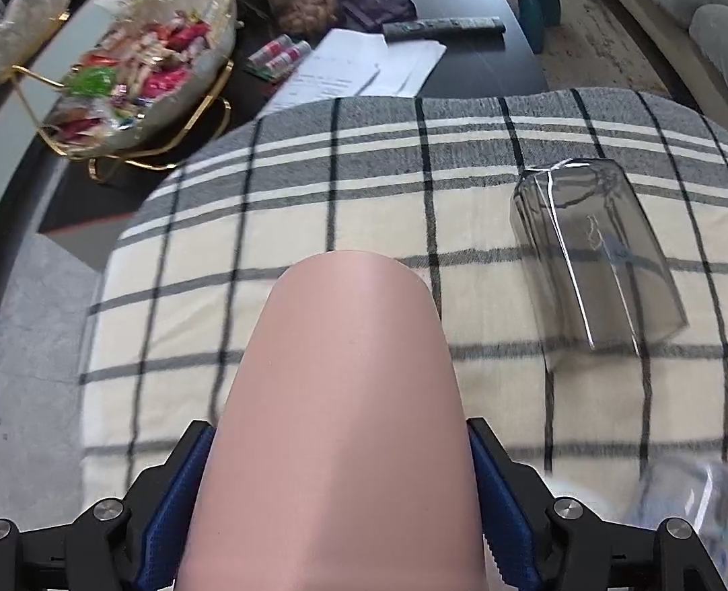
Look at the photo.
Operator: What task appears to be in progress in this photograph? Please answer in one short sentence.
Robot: A gripper is holding a pink, cup-like object over a checked surface.
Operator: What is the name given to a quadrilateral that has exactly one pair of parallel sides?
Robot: A trapezoid (or trapezium)
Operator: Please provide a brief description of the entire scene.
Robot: A gripper with blue pads holds a smooth pink, tapered object above a cream, grey and black checked cloth. A transparent, grey-tinted cup lies on the cloth to the right, with another clear object partly visible below it. Behind the cloth, a dark table holds a bowl of colourfully wrapped sweets, some papers and several other items.
Operator: depth check: the plaid cloth at pixel x=385, y=193 beyond the pink cup at pixel x=341, y=456? Reply YES or NO.
Robot: YES.
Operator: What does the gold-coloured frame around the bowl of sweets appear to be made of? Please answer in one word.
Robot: Metal
Operator: The spot at pixel x=351, y=35: how much farther than the spot at pixel x=455, y=139 (mm)?
Robot: 210 millimetres.
